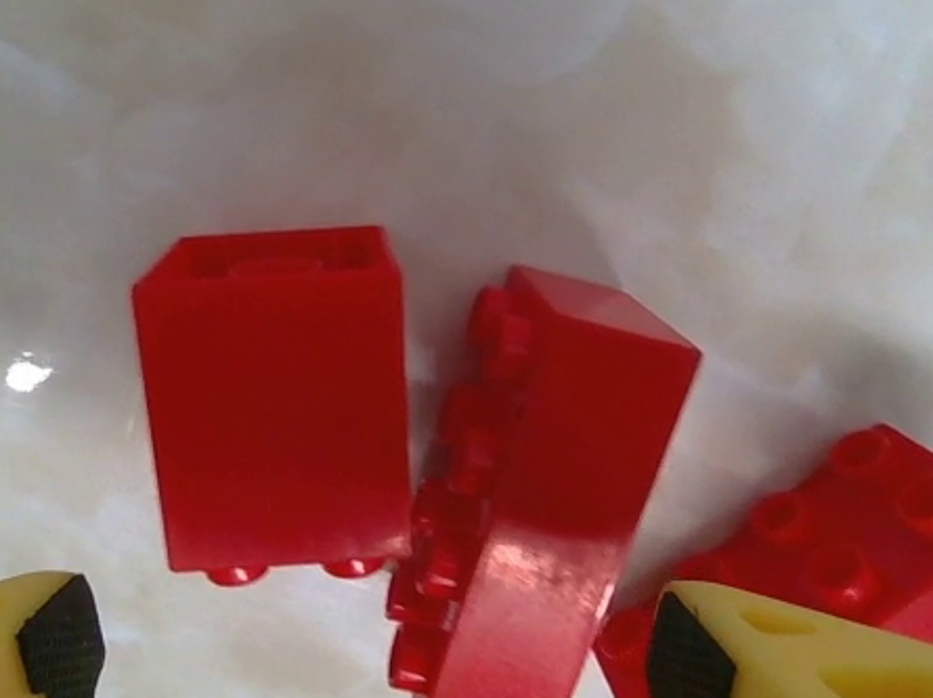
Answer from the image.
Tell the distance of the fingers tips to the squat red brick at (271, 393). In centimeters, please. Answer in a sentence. The straight-line distance between the gripper tips and the squat red brick at (271, 393) is 2.8 centimeters.
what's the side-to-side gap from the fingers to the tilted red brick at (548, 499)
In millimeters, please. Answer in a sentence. The side offset from the fingertips to the tilted red brick at (548, 499) works out to 23 millimeters right.
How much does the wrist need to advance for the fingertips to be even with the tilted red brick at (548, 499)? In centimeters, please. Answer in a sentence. Only counting the approach direction, the tilted red brick at (548, 499) is forward of the fingertip plane by 1.7 centimeters.
